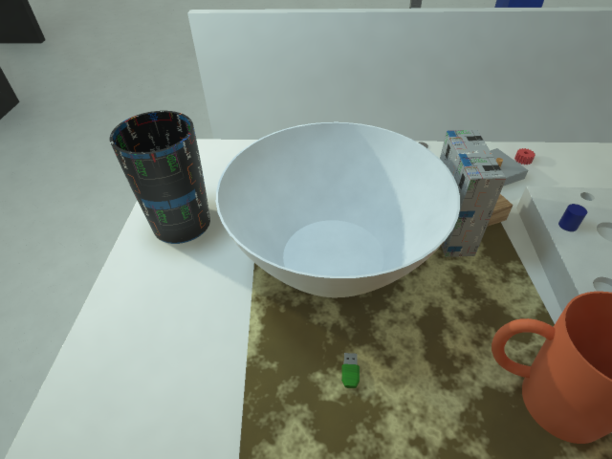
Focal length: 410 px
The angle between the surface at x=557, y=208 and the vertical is 90 degrees.
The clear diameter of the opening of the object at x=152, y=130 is 7.9 centimetres.
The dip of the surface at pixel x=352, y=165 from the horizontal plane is 61 degrees.
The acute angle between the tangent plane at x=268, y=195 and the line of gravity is 31 degrees.
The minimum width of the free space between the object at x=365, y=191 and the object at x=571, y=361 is 7.8 centimetres.
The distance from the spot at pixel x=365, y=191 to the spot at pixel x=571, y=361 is 28.2 centimetres.
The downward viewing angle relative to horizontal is 45 degrees.
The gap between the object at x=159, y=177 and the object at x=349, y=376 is 23.4 centimetres.
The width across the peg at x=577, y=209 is 1.9 centimetres.
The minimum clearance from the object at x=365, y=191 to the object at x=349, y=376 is 5.2 centimetres.
